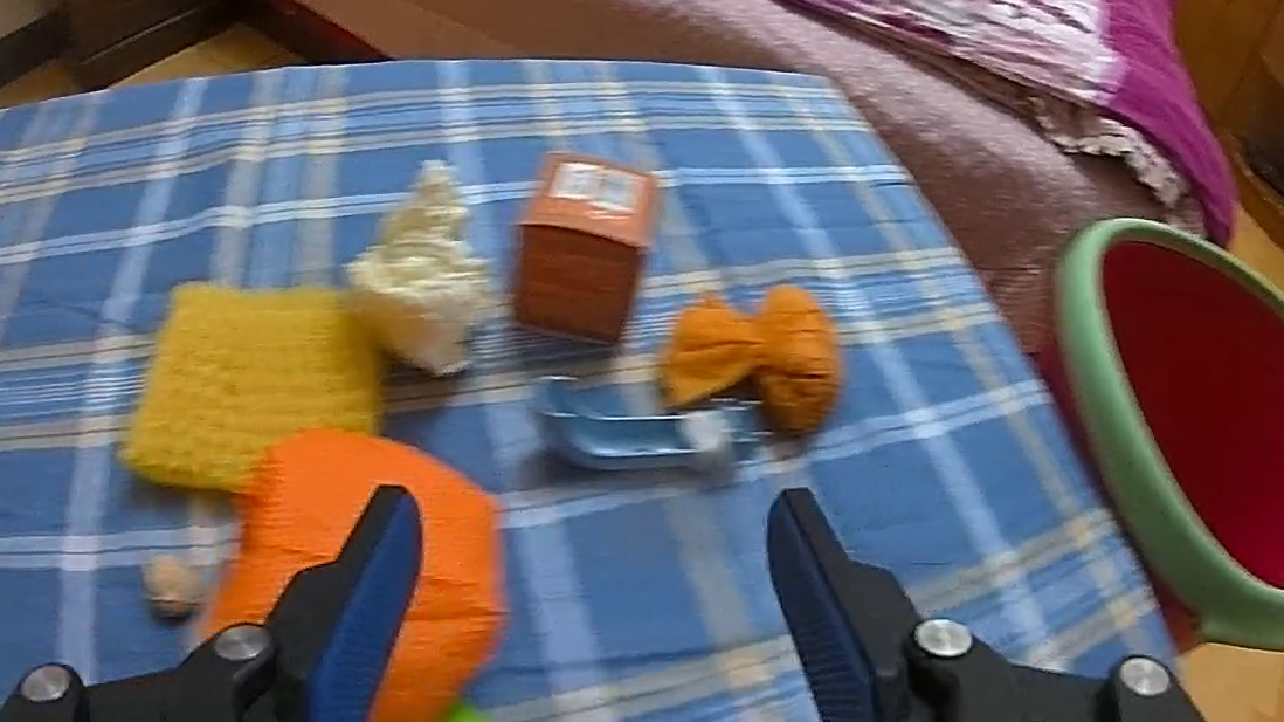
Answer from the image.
Operator: Not the length, the width: how wide is the orange carton seen at column 588, row 225?
Robot: 4.2 centimeters.
Operator: How much does the orange carton seen at column 588, row 225 measure along its longest side?
Robot: 6.4 centimeters.
Operator: Find the distance between the orange carton seen at column 588, row 225 and the camera.
Robot: 23.1 centimeters.
